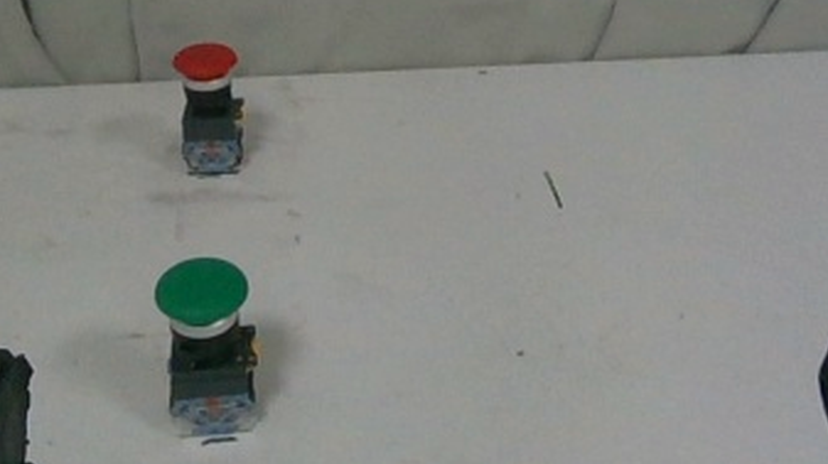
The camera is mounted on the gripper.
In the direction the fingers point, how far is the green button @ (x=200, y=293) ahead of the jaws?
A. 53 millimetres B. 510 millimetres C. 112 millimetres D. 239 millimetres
D
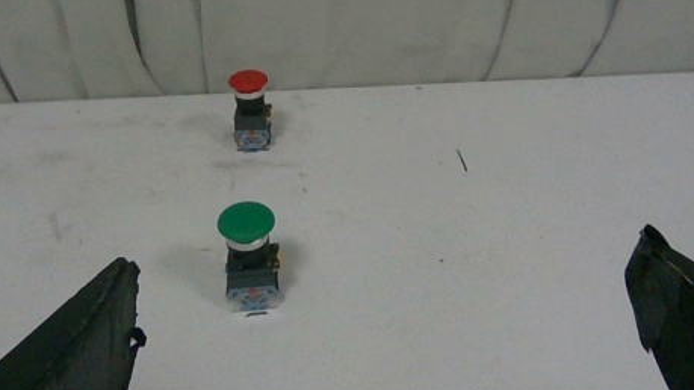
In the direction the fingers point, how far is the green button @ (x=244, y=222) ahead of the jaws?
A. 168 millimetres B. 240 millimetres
B
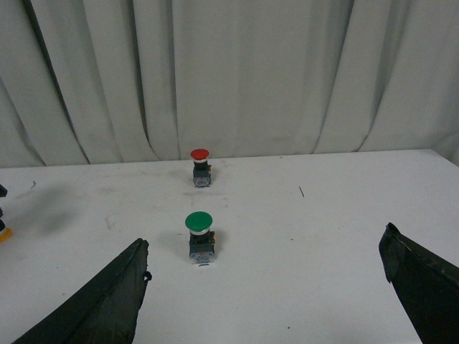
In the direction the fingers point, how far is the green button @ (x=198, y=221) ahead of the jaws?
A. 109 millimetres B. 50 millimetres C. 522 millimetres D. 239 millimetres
D
